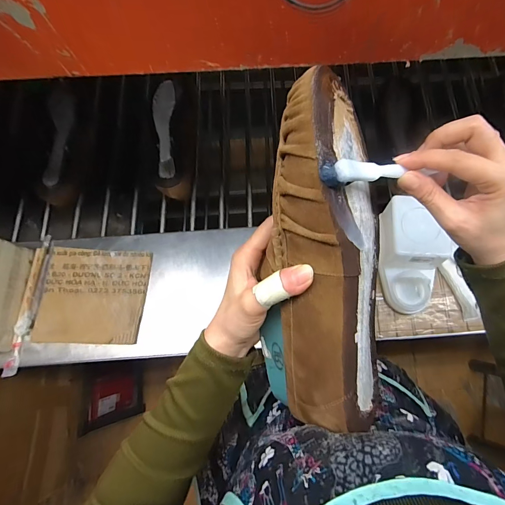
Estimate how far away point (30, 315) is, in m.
0.588
